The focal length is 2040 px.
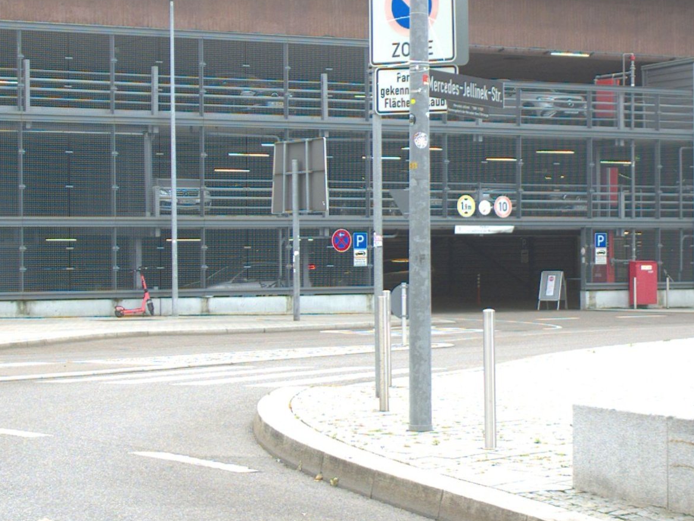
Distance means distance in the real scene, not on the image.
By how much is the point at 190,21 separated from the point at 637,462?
47.9 meters

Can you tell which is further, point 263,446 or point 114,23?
point 114,23

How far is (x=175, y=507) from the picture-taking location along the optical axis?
1197 centimetres

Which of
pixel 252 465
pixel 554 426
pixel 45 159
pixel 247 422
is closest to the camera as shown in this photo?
pixel 252 465

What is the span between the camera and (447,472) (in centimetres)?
1251

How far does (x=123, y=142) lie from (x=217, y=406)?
116 ft

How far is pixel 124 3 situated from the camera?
186 feet

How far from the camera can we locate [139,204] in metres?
53.1

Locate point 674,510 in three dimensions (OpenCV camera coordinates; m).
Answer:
(1.70, 1.29, 10.67)

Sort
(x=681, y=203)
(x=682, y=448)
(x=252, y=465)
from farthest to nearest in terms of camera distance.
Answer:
(x=681, y=203) > (x=252, y=465) > (x=682, y=448)

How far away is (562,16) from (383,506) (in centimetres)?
5334

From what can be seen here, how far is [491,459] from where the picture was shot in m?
13.1

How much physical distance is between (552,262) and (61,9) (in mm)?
22821

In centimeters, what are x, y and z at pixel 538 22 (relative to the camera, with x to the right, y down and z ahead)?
(597, -737, 6398)

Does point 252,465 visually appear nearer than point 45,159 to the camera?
Yes

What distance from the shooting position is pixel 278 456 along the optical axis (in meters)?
15.1

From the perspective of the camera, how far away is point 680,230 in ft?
215

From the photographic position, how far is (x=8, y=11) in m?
55.1

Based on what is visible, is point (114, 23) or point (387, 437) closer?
point (387, 437)

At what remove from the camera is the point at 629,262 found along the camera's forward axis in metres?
59.6

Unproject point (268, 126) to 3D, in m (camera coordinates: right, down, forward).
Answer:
(-2.08, -3.53, 54.13)

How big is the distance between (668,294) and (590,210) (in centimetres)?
341

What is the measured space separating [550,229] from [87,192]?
529 inches
